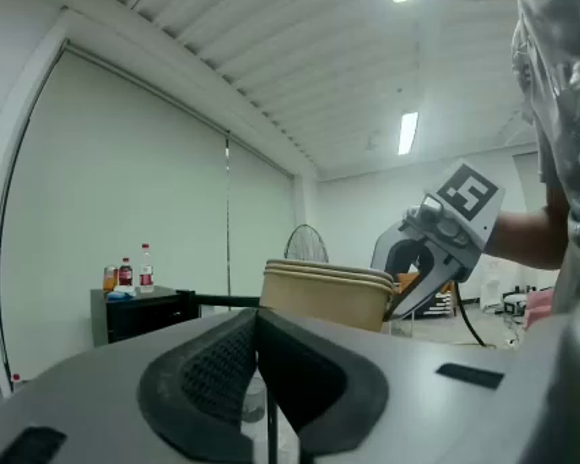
Query: camera to the tub seen at (x=327, y=292) distance pls
(Unit: m) Round it.
Result: 0.2
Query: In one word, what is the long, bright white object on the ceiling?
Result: Light
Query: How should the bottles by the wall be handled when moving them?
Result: Grip each one firmly around its body and keep it upright so it doesn't tip over or spill.
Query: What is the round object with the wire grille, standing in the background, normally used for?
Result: It is used to blow air around and keep people cool.
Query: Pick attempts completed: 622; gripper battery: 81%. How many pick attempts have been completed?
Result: 622 pick attempts have been completed.
Query: Tell me whether point (x=334, y=130) is closer to the camera than point (x=226, y=283). Write 1 for yes and 0 for no.
Result: 0
